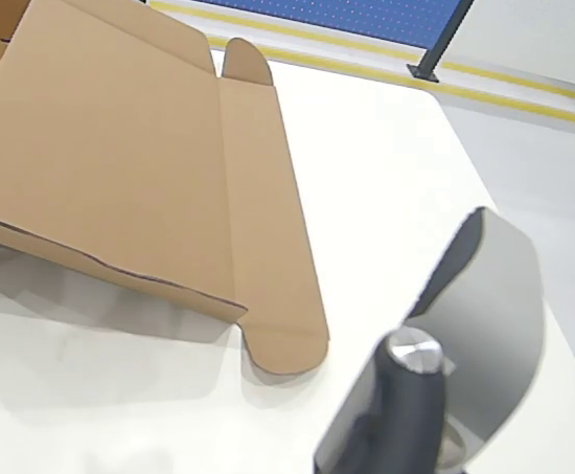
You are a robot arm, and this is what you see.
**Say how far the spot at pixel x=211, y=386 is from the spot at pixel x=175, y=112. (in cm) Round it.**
roughly 24cm

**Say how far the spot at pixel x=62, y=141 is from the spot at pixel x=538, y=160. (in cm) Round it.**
roughly 228cm

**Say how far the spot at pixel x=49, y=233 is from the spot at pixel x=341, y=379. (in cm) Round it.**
roughly 21cm

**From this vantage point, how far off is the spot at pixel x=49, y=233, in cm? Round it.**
roughly 27cm

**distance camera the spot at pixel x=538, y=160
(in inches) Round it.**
roughly 90in

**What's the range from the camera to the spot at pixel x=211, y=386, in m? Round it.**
roughly 0.31m

